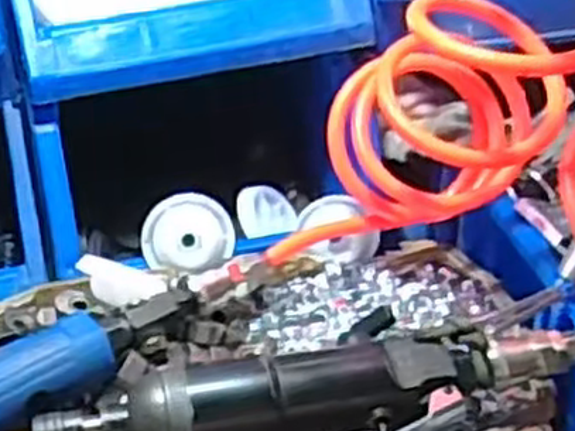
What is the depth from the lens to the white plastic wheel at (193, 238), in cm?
55.6
